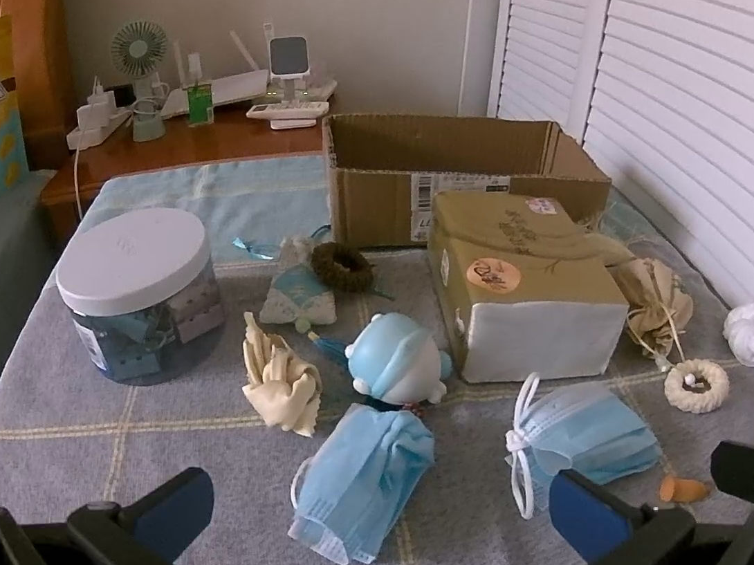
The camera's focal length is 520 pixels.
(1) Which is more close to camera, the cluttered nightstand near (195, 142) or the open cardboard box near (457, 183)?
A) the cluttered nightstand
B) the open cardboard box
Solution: B
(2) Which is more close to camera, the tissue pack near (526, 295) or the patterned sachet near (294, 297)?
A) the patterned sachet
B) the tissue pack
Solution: B
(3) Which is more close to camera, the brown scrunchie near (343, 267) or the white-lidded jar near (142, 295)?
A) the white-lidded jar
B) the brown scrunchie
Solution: A
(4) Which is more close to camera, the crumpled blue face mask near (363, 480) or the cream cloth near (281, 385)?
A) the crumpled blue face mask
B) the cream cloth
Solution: A
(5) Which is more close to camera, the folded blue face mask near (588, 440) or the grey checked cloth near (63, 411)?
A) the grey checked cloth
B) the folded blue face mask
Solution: B
